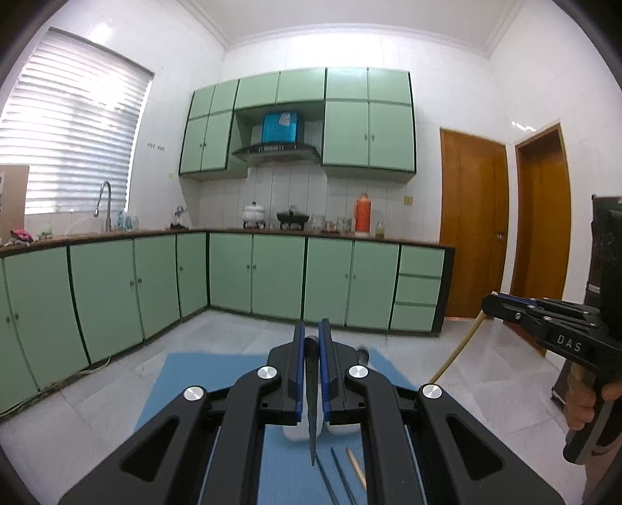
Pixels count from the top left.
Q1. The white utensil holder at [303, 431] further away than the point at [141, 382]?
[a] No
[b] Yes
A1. [a] No

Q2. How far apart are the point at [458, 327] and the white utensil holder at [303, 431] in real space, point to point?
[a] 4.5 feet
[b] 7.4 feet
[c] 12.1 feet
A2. [b] 7.4 feet

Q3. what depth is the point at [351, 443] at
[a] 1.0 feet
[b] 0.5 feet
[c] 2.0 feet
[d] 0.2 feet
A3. [a] 1.0 feet

